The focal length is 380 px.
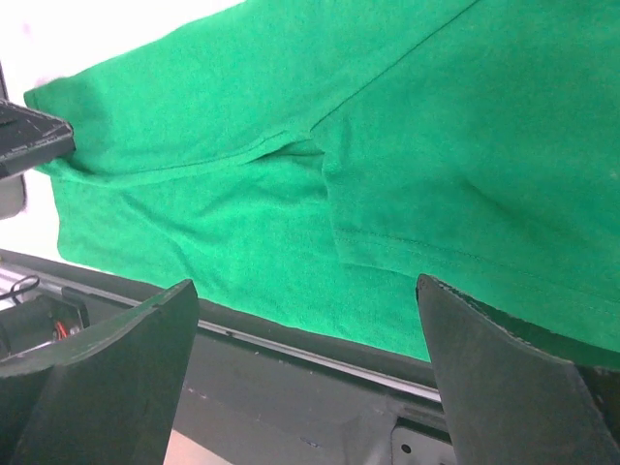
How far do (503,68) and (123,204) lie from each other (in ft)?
1.080

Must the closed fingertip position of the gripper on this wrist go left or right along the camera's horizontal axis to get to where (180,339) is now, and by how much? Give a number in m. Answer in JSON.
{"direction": "left", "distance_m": 0.042}

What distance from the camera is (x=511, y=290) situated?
18.2 cm

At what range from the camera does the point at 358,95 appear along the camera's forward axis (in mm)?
202

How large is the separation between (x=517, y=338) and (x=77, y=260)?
0.460m

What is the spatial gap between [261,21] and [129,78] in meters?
0.143

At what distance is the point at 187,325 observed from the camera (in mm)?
134

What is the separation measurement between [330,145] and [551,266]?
127mm

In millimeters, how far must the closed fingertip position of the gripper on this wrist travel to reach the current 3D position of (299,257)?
106

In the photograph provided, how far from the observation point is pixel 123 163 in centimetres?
33.6

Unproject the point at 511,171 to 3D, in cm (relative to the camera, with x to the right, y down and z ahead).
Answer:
(9.1, -2.9, 16.8)

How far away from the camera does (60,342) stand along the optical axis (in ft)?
0.277

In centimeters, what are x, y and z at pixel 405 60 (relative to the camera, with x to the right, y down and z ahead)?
(4.7, -8.5, 18.3)

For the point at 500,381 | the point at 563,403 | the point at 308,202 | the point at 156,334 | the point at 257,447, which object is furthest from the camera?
the point at 257,447

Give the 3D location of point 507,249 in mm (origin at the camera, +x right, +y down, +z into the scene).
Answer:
(96, 7, 180)

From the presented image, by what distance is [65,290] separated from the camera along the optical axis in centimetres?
48.4

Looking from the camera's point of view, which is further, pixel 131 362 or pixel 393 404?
pixel 393 404

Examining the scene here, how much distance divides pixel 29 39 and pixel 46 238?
0.774 feet

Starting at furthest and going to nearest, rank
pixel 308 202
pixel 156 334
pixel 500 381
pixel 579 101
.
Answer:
pixel 308 202, pixel 579 101, pixel 156 334, pixel 500 381

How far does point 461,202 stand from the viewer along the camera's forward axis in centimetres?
18.6

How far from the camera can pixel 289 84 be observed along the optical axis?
226mm

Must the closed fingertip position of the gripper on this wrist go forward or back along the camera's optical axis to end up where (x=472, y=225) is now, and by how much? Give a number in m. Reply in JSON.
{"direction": "forward", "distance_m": 0.036}

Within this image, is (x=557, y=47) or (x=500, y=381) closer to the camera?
(x=500, y=381)

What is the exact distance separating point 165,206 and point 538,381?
0.308 meters

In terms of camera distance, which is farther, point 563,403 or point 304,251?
point 304,251

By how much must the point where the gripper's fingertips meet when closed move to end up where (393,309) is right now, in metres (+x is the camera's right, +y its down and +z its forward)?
(0.052, 0.026, 0.074)

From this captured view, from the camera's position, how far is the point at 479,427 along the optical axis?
3.74 inches
